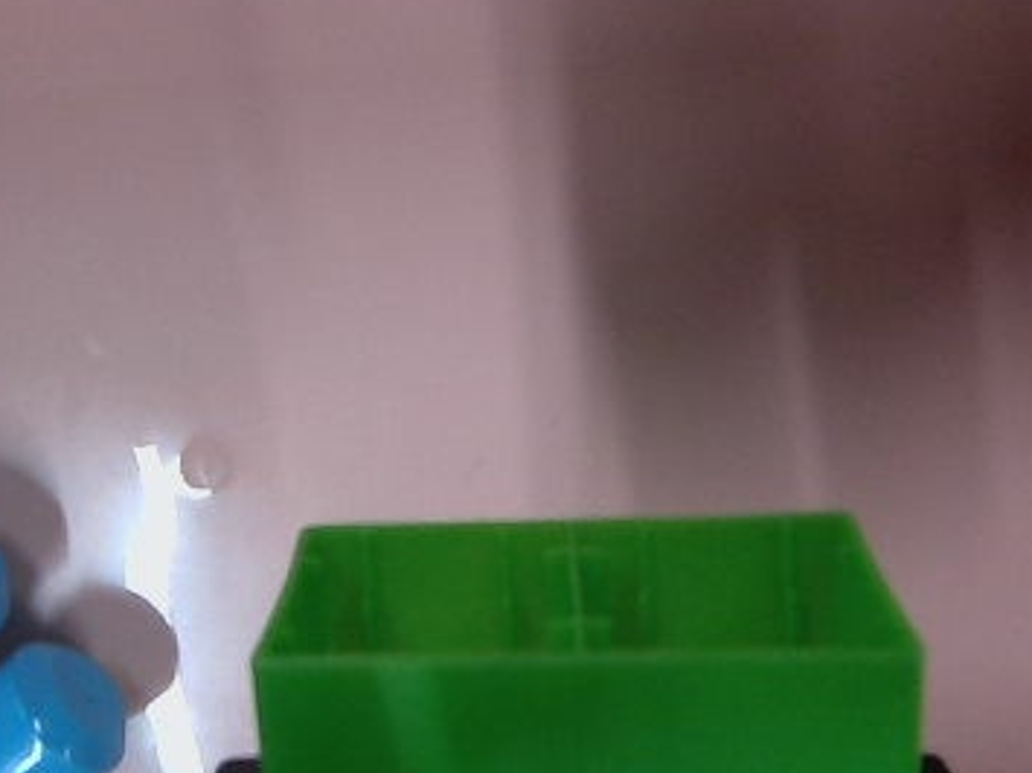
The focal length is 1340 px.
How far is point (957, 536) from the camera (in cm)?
24.3
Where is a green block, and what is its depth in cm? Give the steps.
Location: (577, 751)
Edge pixels: (265, 771), (917, 771)
Size in the image = 917 - 265 = 652 px
True size ≈ 6.3 cm
Distance from the camera = focal length * true size / size in the image = 1340 * 6.3 / 652 = 12.9 cm
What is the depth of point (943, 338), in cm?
23.9
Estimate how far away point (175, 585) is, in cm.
25.4
